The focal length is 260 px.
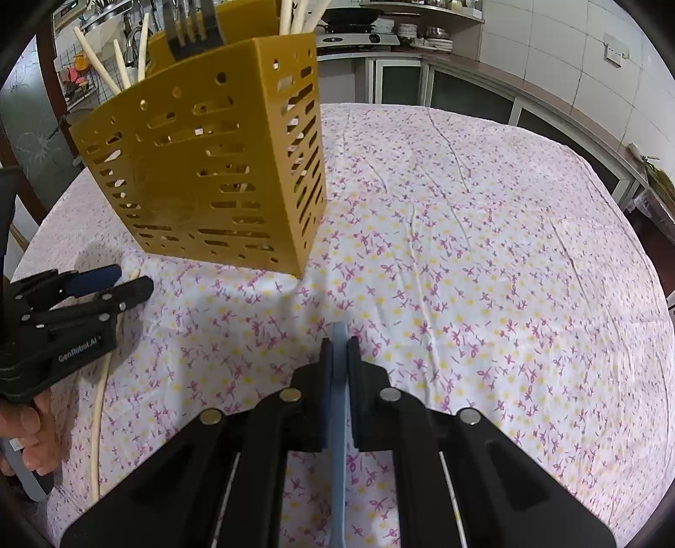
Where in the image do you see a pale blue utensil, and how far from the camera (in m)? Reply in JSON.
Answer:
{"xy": [338, 421], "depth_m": 0.107}

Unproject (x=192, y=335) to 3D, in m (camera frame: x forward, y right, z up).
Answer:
(0.138, -0.089, -0.036)

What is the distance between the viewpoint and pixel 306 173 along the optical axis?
13.8 cm

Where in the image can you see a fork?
(190, 25)

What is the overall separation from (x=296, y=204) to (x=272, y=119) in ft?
0.171

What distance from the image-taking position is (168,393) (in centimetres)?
11.6

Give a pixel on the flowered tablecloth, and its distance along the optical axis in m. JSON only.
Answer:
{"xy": [484, 252], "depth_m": 0.163}

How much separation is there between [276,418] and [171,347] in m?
0.110

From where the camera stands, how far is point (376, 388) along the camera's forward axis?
0.265 ft

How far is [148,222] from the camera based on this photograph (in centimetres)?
14.4

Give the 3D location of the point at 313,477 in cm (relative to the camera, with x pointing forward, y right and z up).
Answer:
(9.6, -1.1, -9.5)

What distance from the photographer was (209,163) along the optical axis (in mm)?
100

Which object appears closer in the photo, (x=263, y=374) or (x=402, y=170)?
(x=263, y=374)

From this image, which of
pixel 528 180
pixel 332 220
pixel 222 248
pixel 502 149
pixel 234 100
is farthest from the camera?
pixel 502 149

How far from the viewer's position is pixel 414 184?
0.207 m

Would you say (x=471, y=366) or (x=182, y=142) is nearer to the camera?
(x=182, y=142)

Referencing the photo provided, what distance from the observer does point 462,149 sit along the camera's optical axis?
24.5cm

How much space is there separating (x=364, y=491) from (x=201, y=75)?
18.8 cm

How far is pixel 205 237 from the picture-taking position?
0.481ft
